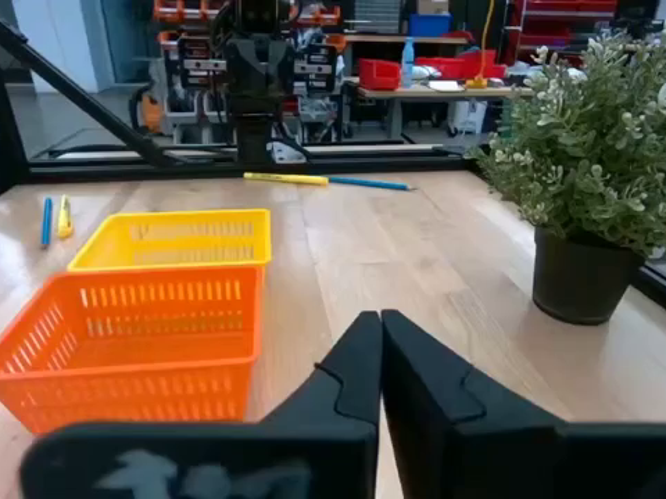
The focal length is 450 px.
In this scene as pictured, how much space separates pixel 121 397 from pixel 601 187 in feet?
1.03

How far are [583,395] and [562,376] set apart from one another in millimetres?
20

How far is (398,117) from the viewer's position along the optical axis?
260.0 centimetres

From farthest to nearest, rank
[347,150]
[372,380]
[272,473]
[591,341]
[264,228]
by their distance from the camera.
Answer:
[347,150] > [264,228] > [591,341] > [372,380] > [272,473]

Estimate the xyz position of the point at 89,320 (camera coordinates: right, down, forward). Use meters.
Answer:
(-0.184, 0.054, 0.337)

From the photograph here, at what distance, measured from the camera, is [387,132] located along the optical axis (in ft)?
8.84

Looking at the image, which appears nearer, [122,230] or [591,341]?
[591,341]

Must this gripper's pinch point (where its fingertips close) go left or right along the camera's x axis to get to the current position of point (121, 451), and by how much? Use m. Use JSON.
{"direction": "left", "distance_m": 0.027}

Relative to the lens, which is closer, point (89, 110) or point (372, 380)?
point (372, 380)

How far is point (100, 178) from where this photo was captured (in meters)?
0.68

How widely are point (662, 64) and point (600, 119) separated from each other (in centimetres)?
4.7

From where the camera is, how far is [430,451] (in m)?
0.07

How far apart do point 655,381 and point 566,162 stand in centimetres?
17.1

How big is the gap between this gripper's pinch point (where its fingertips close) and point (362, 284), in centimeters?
32.1

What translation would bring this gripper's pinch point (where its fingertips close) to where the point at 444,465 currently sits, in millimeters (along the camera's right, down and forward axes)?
(4, 10, -50)

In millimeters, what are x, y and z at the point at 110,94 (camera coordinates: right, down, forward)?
(-2289, -1590, 4576)

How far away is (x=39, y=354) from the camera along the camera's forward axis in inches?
11.18

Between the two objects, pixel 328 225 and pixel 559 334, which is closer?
pixel 559 334

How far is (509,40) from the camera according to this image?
13.104 feet

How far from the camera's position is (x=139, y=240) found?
0.44 metres

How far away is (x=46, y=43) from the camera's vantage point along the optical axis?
14.382 ft

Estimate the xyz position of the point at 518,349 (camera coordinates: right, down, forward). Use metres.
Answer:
(0.143, 0.078, 0.345)

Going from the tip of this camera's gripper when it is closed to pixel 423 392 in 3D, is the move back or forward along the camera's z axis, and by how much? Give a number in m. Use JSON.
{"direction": "back", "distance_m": 0.042}

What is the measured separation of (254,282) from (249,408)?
0.09 metres

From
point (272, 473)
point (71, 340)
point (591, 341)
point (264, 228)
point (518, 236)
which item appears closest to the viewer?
point (272, 473)

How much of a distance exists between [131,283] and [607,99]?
0.36 m

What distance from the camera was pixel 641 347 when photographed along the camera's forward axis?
0.35 meters
